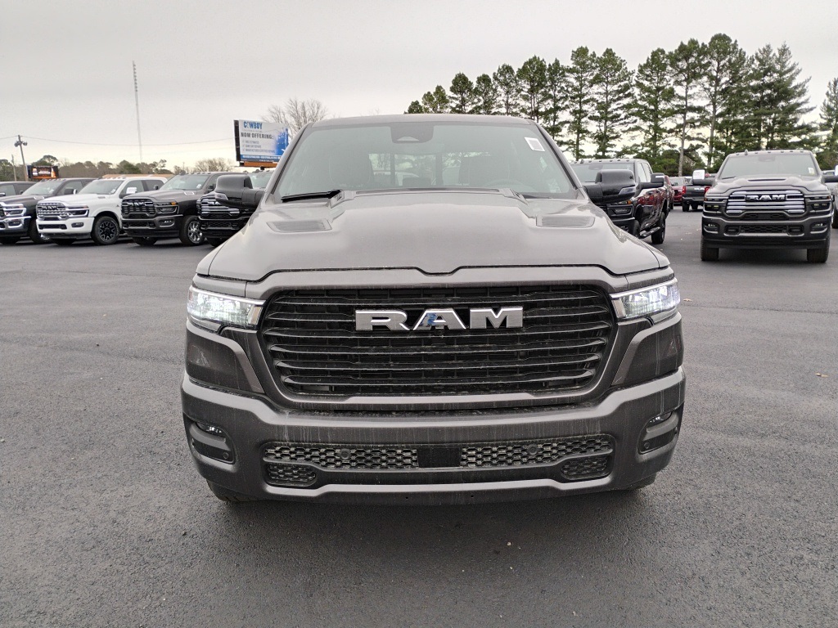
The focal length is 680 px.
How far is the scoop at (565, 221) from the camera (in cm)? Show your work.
Endpoints: (537, 221), (594, 221)
Physical size ≈ 29.0 cm
Size in pixels = 594 − 537 = 57 px
Distance from the camera = focal length × physical size ÷ size in pixels = 680 × 29.0 ÷ 57 = 346.0 cm
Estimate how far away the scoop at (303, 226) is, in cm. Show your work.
Endpoints: (269, 227), (330, 225)
Physical size ≈ 30.8 cm
Size in pixels = √((330 − 269)² + (227 − 225)²) = 61 px
Distance from the camera = focal length × physical size ÷ size in pixels = 680 × 30.8 ÷ 61 = 343.3 cm
